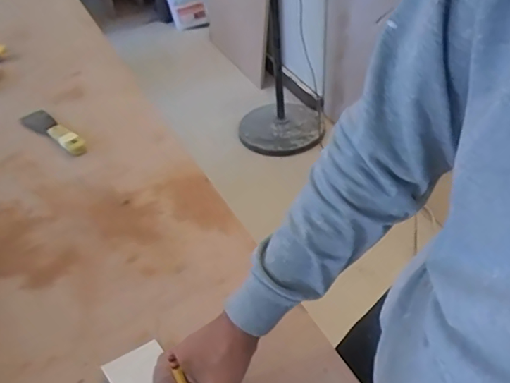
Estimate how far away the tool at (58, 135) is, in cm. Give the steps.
Edge pixels: (26, 115), (86, 151)
Real span parallel to the image plane ≈ 13.5 cm
Apparent span = √((86 - 26)² + (151 - 115)²) = 70 px
Focal length ≈ 490 px
Depth = focal length × real span / apparent span = 490 × 13.5 / 70 = 94.5 cm
